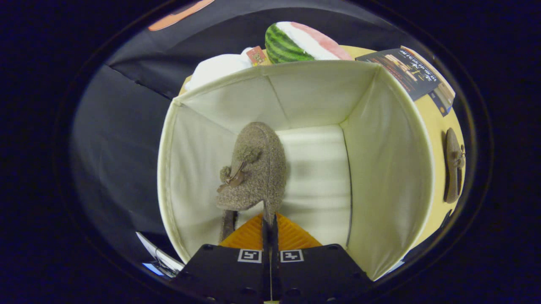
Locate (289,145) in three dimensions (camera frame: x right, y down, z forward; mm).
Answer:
(25, -18, 230)

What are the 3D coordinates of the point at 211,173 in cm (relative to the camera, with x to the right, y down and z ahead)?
(-7.3, 2.5, 14.5)

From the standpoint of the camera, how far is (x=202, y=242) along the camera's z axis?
103 millimetres

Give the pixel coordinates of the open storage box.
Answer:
(397, 169)

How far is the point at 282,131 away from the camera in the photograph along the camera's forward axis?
0.237m

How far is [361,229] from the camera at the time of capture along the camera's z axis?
0.442ft

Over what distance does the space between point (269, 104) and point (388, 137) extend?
4.97 inches

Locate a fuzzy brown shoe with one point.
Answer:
(255, 166)

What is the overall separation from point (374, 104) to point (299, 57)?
14.0cm

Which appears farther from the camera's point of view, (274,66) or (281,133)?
(281,133)

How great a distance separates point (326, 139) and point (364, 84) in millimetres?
135

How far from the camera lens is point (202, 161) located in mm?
131

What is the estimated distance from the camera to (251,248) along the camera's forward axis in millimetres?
70

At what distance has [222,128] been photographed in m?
0.172

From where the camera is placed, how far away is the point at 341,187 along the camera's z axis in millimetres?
196

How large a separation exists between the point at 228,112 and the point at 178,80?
622 millimetres

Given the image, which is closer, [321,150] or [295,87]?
[295,87]

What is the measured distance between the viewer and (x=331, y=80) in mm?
95

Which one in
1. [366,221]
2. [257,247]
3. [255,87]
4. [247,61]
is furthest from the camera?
[247,61]
